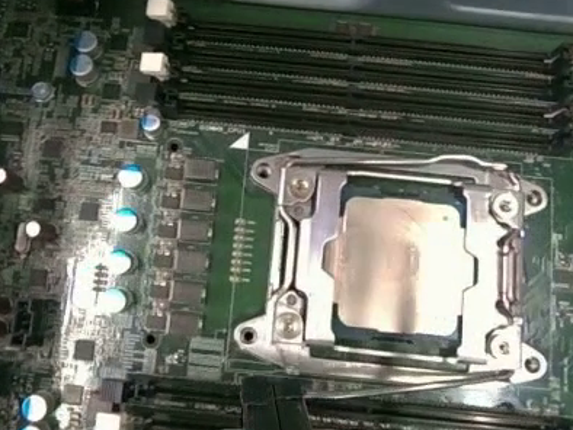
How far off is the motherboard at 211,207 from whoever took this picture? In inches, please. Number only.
7.5
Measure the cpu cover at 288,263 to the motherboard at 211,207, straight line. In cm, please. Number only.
3.2
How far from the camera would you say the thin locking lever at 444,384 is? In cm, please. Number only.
19.5
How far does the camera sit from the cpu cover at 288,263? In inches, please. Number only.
7.6
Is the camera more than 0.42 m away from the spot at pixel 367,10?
no
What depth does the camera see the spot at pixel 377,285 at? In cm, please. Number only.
19.1
